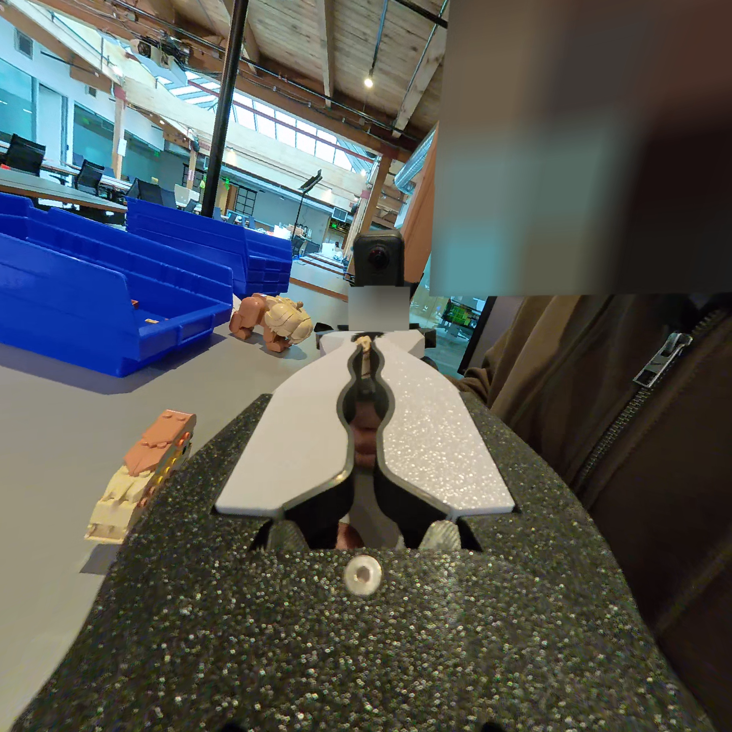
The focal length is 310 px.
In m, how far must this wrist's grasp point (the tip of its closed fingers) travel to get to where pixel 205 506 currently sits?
0.10

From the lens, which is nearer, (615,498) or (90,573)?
(90,573)

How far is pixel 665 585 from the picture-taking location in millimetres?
147

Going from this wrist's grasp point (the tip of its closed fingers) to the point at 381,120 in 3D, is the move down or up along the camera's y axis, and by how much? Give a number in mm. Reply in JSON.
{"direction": "up", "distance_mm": 3988}

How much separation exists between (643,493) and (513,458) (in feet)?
0.50

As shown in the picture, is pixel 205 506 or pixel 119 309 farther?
pixel 119 309

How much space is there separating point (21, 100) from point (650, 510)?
8.54m

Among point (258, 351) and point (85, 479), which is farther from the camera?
point (258, 351)

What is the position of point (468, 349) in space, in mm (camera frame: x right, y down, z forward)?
(329, -53, 983)

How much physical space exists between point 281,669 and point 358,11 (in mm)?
5136

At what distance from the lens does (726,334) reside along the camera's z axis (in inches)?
6.24

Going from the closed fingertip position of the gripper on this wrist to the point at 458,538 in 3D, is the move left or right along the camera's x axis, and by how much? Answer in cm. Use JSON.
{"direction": "right", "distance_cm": 1.9}

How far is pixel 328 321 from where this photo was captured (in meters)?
1.10

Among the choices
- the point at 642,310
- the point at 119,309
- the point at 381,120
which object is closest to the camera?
the point at 642,310

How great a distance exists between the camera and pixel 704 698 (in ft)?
0.41

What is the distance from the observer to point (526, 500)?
2.56 inches

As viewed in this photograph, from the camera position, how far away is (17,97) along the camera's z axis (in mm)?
4852

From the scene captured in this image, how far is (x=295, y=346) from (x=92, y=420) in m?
0.33

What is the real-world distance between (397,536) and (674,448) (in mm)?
176

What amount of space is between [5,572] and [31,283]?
22.8 centimetres

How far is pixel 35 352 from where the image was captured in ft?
0.93

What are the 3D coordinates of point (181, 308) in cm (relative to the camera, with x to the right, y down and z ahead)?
(-27.3, -8.5, 45.4)

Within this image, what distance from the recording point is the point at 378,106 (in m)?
4.85

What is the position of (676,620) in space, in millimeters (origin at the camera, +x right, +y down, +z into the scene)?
(141, 116, 140)

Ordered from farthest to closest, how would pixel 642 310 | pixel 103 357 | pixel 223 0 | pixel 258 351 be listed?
pixel 223 0 → pixel 258 351 → pixel 103 357 → pixel 642 310

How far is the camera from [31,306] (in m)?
0.26

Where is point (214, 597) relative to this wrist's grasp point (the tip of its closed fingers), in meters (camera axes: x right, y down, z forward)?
(-0.022, 0.045, -0.097)
